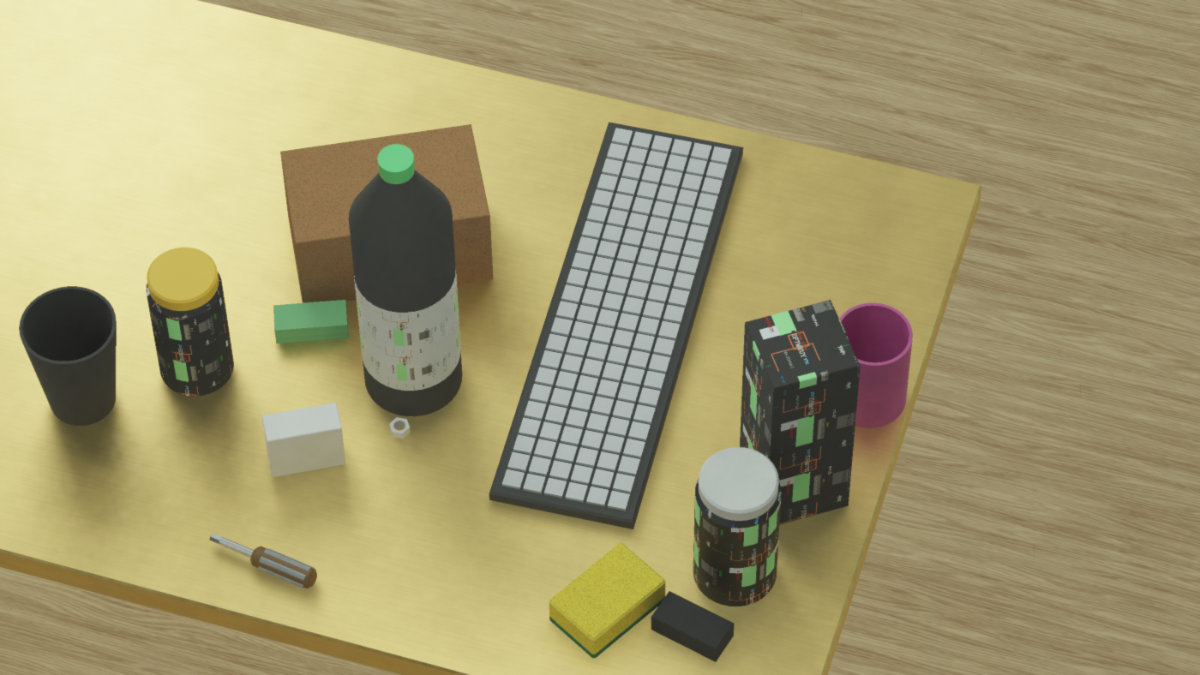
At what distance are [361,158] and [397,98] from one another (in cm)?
18.1

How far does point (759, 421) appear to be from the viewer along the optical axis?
123.60 inches

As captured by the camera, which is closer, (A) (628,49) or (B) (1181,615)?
(B) (1181,615)

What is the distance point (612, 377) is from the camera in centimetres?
329.9

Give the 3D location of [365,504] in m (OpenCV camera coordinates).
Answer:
(-0.205, 0.146, 3.241)

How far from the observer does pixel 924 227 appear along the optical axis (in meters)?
3.42

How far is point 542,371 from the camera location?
3.30 m

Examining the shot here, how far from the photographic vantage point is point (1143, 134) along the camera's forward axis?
4.49 m

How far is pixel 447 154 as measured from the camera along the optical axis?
335.0cm

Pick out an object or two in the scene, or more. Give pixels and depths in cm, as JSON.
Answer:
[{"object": "jar", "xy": [189, 321], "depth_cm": 321.4}, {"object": "keyboard", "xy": [617, 326], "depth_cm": 333.2}]

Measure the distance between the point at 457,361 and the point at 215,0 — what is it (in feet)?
4.80

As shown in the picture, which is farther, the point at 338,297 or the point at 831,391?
the point at 338,297

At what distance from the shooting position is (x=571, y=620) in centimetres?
313.3

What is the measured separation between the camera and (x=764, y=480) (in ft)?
10.09

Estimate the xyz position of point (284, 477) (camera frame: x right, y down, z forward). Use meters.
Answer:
(-0.278, 0.123, 3.258)

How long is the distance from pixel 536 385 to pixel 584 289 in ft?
0.38

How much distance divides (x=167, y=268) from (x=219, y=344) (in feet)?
0.30

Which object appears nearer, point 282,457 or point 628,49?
point 282,457
